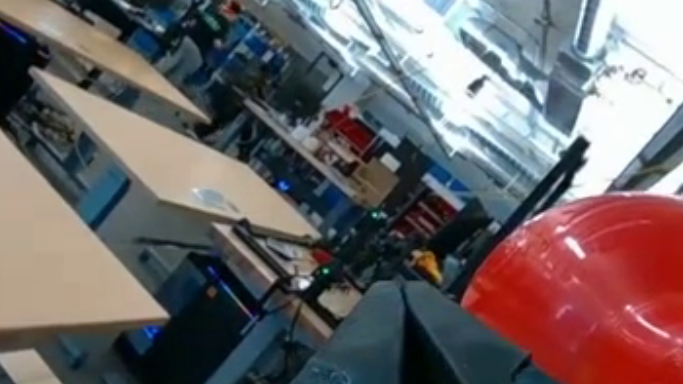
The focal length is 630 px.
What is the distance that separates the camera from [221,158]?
11.423 ft

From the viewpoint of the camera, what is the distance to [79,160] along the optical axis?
3398mm

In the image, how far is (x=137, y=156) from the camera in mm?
2311

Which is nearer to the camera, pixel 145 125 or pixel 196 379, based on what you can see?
pixel 196 379

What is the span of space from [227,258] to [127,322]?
3.744 ft

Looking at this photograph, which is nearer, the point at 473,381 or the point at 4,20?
the point at 473,381

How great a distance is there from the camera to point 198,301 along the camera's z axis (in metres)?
2.550

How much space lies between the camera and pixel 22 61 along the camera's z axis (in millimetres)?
3108

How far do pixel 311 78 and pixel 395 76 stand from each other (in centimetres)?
72.9

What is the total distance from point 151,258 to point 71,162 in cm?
66.3

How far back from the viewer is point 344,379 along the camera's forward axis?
6.9 centimetres

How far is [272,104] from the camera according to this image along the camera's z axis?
537.5 cm

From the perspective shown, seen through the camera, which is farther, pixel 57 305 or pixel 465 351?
pixel 57 305

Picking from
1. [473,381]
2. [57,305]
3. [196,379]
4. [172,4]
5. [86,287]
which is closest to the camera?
[473,381]

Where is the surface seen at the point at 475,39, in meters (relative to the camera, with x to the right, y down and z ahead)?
(1.127, -1.281, 5.330)

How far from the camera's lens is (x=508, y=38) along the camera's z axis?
528.6cm

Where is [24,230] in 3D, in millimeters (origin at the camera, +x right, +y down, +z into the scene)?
(-625, 77, 1247)

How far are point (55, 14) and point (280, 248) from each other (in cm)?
174.2

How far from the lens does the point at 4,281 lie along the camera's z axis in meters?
1.041

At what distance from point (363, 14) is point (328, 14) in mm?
313

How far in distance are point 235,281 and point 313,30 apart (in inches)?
139.58

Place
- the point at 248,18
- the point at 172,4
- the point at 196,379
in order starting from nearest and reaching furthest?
the point at 196,379, the point at 172,4, the point at 248,18

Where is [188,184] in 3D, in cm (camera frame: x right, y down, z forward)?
(-60.4, -3.0, 250.7)
